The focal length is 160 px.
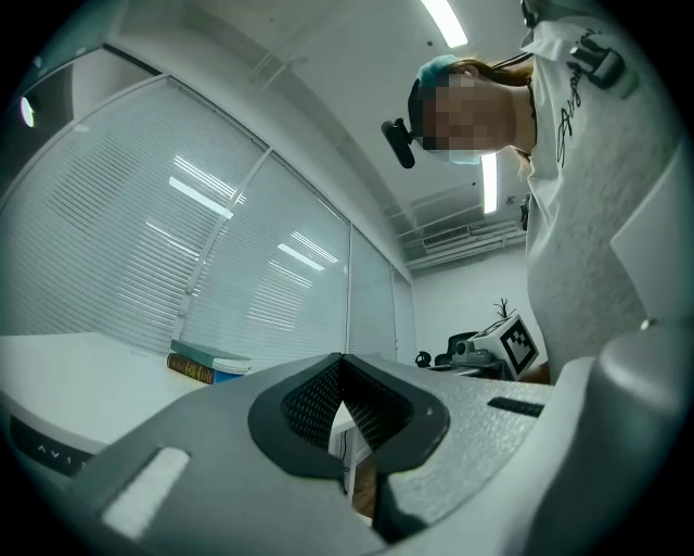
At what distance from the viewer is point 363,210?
2.223 m

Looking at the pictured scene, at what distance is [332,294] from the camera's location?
127.9cm

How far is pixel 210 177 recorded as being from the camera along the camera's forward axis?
2.226 feet

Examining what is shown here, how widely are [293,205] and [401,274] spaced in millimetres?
2336

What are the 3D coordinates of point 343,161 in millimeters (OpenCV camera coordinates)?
(-24, -1694, 2128)

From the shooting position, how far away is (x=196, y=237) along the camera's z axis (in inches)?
23.57

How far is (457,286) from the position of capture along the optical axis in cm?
285.0

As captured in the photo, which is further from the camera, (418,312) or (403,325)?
(418,312)

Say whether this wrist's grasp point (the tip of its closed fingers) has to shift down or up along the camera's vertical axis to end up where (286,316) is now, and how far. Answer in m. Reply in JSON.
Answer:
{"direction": "down", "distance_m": 0.183}

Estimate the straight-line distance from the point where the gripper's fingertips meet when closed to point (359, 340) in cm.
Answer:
140.2

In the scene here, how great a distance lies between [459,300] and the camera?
273.0cm

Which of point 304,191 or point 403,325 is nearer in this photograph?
point 304,191

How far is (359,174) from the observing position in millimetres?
2376

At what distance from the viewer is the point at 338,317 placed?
1.274 metres

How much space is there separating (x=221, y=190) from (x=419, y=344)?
135.55 inches

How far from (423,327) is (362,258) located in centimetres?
205.8

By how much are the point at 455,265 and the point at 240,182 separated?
367.4 cm

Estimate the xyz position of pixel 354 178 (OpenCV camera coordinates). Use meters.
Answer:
(0.139, -1.471, 2.259)

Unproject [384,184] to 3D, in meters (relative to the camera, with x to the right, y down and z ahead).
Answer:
(0.656, -1.523, 2.465)

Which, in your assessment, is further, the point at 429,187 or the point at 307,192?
the point at 429,187

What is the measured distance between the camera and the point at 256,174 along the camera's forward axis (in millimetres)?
942

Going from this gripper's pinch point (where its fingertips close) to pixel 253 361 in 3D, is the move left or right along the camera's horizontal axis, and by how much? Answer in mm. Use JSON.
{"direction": "left", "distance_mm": 450}

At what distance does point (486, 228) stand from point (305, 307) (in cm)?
346.3

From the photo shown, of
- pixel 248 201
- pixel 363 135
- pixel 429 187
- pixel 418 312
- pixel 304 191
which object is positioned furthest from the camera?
pixel 418 312

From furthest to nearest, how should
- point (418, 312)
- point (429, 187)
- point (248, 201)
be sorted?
point (418, 312), point (429, 187), point (248, 201)

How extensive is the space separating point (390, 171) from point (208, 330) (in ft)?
9.228

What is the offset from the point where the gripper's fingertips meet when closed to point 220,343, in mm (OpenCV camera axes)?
(-554, 245, 478)
